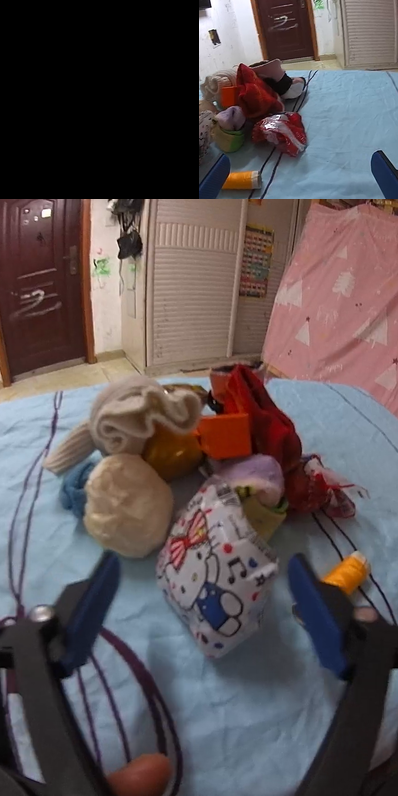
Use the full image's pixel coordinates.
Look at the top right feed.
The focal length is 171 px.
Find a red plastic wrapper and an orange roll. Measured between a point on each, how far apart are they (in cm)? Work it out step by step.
Red plastic wrapper: pixel (281, 132), depth ≈ 17.5 cm
Orange roll: pixel (242, 179), depth ≈ 14.3 cm
Difference in the image plane ≈ 5.4 cm
Depth difference = 17.5 - 14.3 = 3.2 cm
Total distance = √(difference in the image plane² + depth difference²) = √(5.4² + 3.2²) = 6.3 cm
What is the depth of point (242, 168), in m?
0.171
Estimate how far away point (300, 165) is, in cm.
16.8
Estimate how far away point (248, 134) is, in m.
0.220
